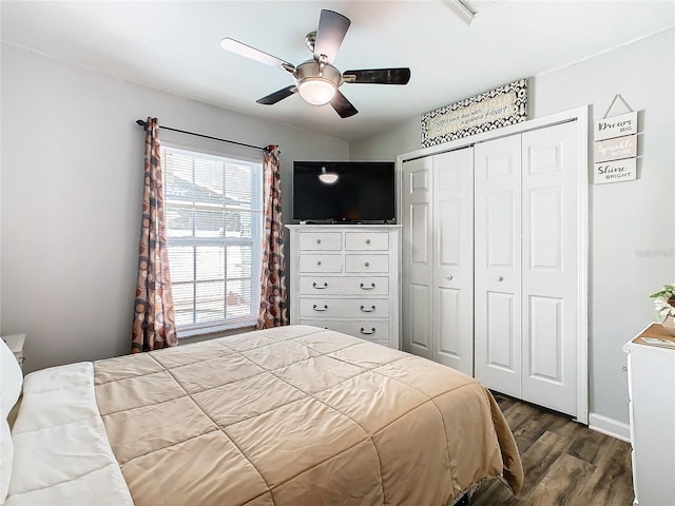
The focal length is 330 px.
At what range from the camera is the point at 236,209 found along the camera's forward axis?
10.8ft

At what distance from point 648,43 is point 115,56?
352 centimetres

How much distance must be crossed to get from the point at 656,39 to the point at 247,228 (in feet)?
11.1

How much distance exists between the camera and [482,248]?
2.95 meters

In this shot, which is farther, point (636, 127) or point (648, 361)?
point (636, 127)

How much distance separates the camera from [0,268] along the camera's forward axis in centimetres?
215

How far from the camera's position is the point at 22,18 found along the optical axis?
1.93 meters

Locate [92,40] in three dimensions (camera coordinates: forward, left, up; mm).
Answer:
(2129, 1583, 1372)

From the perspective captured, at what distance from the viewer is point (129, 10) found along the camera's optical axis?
185 cm

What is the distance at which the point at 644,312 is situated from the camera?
83.0 inches

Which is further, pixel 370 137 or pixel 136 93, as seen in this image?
pixel 370 137

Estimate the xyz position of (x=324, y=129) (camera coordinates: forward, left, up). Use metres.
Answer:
(3.80, 0.15, 1.43)

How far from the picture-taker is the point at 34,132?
2264 millimetres

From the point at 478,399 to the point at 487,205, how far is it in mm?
1933

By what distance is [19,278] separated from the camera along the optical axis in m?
2.21

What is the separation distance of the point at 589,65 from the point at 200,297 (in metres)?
3.61

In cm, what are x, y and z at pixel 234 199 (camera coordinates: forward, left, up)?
(332, 104, 54)

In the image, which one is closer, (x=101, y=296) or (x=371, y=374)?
(x=371, y=374)

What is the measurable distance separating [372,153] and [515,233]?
1921 mm

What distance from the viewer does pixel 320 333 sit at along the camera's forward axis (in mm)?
2203

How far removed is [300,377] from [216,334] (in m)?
1.96

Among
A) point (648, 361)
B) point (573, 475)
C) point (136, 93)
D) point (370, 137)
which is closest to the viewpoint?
point (648, 361)

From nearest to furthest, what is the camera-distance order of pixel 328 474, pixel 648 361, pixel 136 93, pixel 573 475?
pixel 328 474 → pixel 648 361 → pixel 573 475 → pixel 136 93
